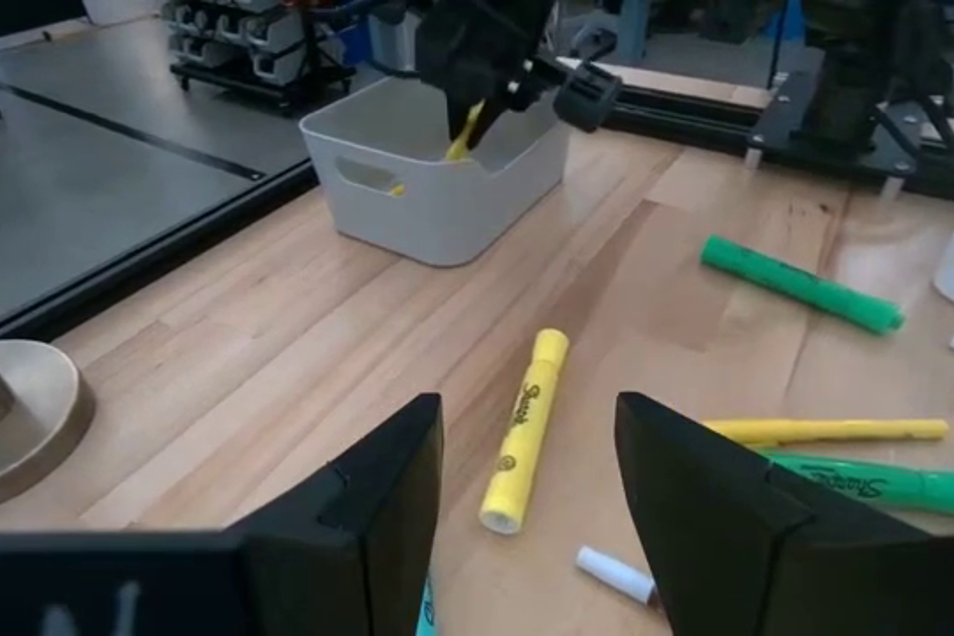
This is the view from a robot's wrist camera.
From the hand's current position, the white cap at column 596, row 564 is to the right.
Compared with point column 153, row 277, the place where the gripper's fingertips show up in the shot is lower.
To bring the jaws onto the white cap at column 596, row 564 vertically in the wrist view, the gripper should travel 11.5 cm down.
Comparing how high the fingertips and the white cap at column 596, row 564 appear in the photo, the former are higher.
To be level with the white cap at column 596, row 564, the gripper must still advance 8.7 cm.
